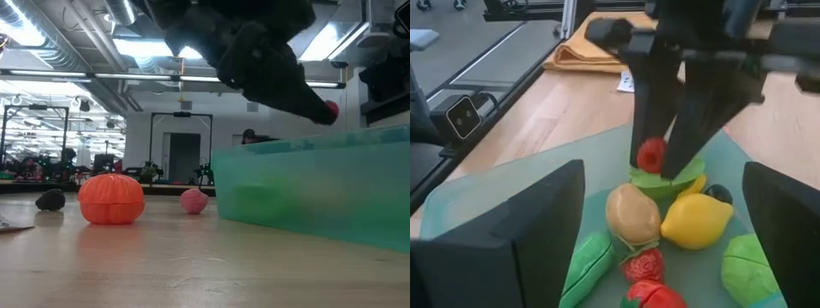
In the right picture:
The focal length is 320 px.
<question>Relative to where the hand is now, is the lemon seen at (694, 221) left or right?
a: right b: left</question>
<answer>a</answer>
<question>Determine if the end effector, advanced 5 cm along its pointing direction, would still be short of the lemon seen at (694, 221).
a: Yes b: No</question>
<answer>a</answer>
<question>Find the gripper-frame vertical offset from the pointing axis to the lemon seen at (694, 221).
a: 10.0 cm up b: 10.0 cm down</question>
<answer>b</answer>
